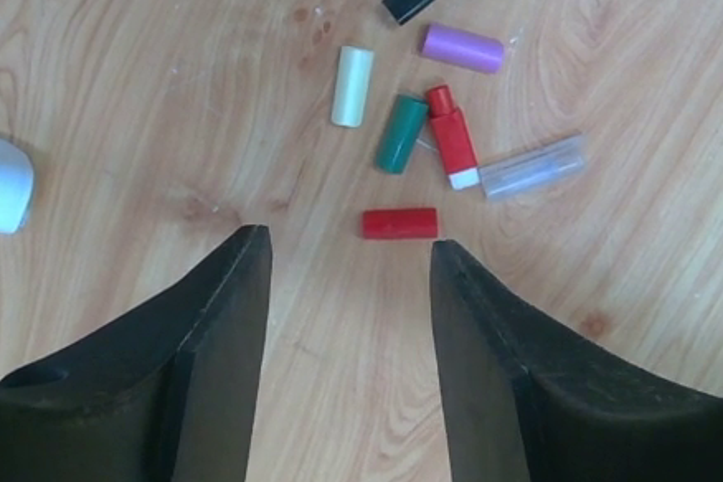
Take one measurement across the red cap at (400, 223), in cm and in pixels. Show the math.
Physical size: about 3.1 cm
Opposite edges: (360, 226), (437, 222)
Size in the image = sqrt((437 - 360)^2 + (226 - 222)^2) = 77 px
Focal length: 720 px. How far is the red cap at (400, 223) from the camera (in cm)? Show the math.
Distance from the camera = focal length * physical size / size in the image = 720 * 3.1 / 77 = 29.0 cm
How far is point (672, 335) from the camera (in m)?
0.298
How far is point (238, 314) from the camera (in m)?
0.111
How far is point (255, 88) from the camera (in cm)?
28.9
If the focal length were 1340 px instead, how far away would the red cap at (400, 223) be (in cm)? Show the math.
Distance from the camera = focal length * physical size / size in the image = 1340 * 3.1 / 77 = 53.9 cm
